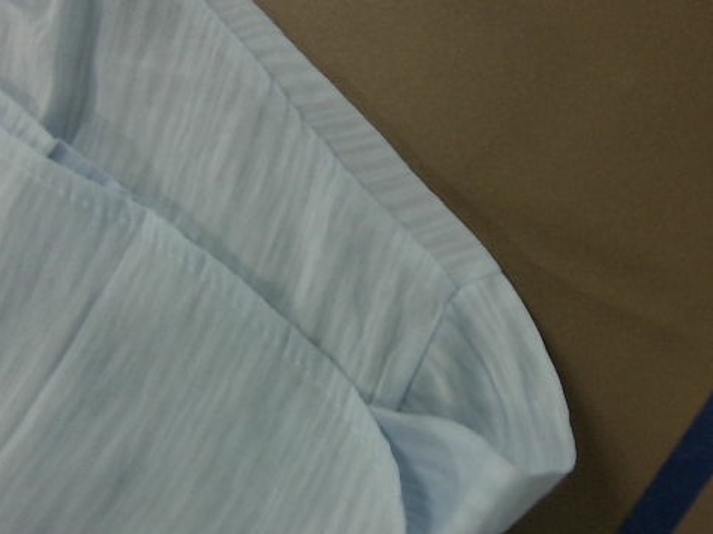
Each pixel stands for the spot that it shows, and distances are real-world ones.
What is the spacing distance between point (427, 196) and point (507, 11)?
0.05 meters

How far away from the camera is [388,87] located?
0.580 feet

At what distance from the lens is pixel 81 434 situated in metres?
0.19

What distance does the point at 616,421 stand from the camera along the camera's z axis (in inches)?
6.48

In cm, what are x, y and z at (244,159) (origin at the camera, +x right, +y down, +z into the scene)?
(-3.0, -2.9, 18.3)

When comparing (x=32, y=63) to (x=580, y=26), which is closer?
(x=580, y=26)

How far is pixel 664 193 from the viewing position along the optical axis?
16.3 cm

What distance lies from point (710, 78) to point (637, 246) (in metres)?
0.04

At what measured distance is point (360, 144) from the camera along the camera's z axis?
0.578ft

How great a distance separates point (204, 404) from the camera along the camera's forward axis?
18.5 centimetres

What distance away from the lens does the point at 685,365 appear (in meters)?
0.16

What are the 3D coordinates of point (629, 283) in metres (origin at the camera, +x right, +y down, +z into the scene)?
(0.065, 0.004, 0.164)

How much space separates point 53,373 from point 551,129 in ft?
0.49

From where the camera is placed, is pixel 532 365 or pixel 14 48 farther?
pixel 14 48

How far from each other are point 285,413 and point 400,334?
0.120ft

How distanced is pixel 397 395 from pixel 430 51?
0.09 metres

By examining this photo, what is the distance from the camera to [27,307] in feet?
0.64

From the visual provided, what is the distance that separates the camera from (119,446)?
0.19 m

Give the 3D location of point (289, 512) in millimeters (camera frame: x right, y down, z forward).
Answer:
(-17, 63, 179)

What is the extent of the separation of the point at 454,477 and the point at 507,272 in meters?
0.05
